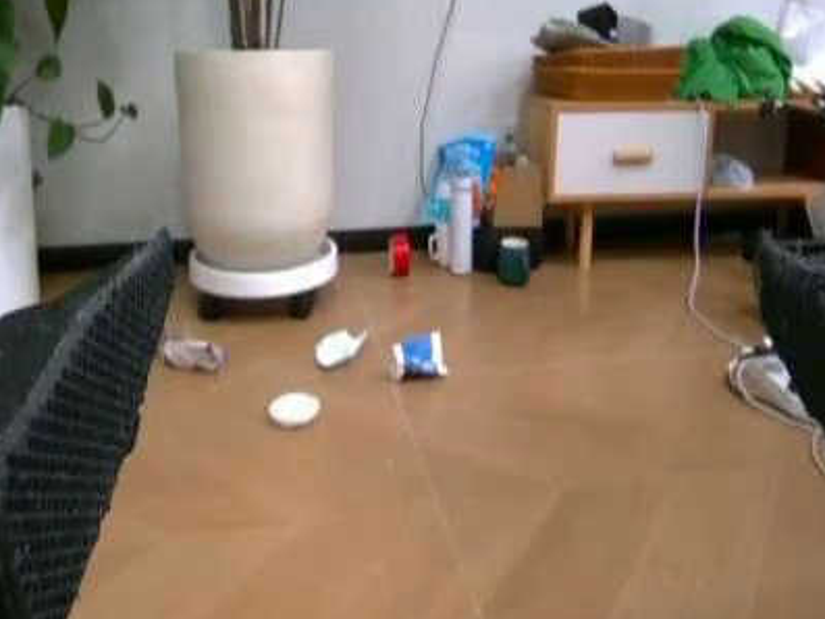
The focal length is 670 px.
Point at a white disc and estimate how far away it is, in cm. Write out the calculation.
Position in the image: (294, 410)
Opposite edges: (267, 410), (321, 410)
Size in the image = 321 - 267 = 54 px
True size ≈ 9.9 cm
Depth = focal length · true size / size in the image = 670 · 9.9 / 54 = 122.8 cm
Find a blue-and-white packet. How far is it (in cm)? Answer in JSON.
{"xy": [418, 356], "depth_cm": 136.5}
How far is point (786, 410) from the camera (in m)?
1.230
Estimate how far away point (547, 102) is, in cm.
197.6
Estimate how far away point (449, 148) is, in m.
2.101
